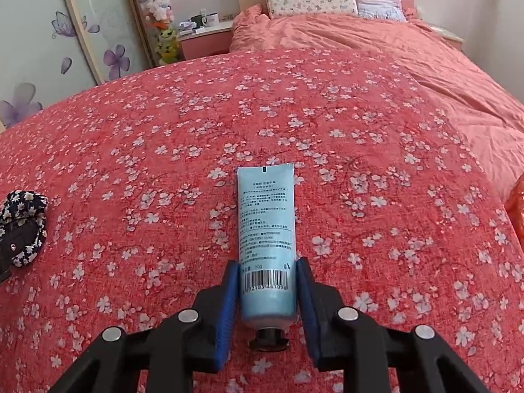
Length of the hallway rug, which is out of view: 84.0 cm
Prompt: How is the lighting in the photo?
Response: The scene is fairly evenly lit, with no harsh shadows.

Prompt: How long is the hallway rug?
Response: The hallway rug is 84.0 cm long.

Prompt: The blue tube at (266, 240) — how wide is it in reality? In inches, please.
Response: ~1.0 inches

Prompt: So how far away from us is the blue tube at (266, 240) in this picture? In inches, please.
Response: ~4.6 inches

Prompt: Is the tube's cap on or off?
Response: On

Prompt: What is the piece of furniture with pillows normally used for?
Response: It is normally used for sleeping or resting.

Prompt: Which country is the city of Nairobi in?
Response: Kenya

